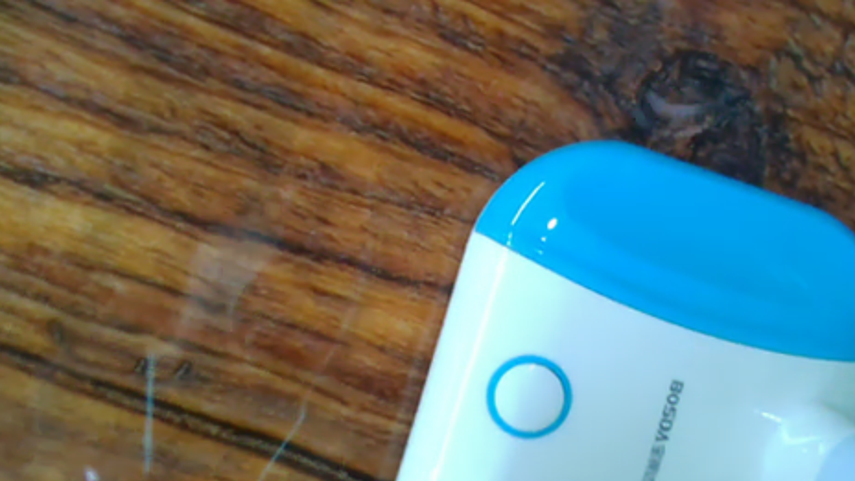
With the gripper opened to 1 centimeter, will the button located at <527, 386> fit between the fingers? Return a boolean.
False

